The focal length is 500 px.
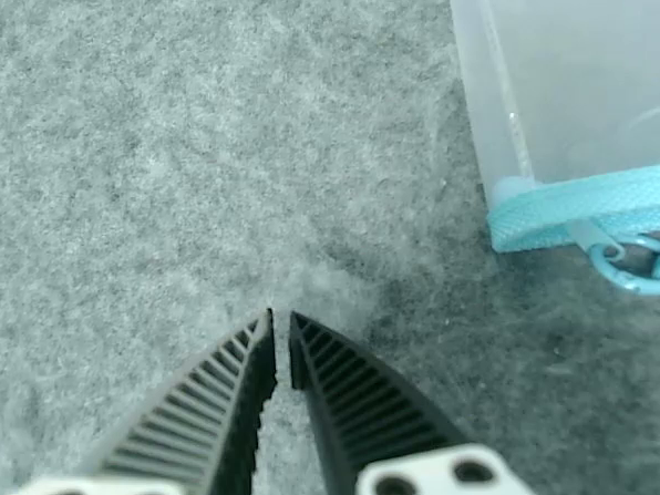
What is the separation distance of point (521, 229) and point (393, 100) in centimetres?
5.8

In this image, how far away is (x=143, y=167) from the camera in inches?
6.96

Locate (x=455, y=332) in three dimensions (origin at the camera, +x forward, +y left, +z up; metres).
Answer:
(0.145, -0.036, -0.025)

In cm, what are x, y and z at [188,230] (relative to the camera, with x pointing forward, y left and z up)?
(16.9, 4.8, 0.6)

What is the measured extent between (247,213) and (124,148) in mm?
54

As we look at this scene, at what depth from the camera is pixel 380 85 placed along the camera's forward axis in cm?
16.3

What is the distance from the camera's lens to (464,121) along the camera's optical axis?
0.15m

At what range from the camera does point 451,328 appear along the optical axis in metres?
0.14

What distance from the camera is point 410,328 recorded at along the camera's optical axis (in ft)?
0.48

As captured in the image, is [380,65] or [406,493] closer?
[406,493]

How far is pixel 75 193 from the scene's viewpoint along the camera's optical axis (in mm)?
181

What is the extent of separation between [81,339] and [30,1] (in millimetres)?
138

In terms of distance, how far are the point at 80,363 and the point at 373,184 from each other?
0.379 feet

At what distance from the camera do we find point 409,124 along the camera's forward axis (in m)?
0.16

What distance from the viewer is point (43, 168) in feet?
0.61

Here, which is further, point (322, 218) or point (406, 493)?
point (322, 218)
